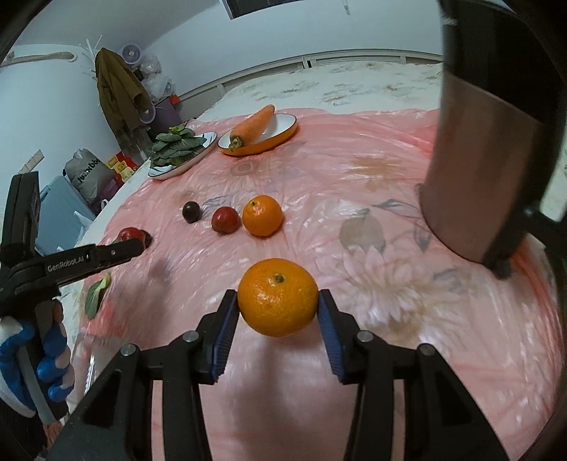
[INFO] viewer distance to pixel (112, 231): 33.5 centimeters
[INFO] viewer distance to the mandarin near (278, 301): 9.9 centimeters
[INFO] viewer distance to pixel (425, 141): 25.4 centimeters
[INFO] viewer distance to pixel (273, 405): 11.5 centimeters
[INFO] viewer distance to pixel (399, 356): 6.3 centimeters
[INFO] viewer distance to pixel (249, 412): 11.4 centimeters
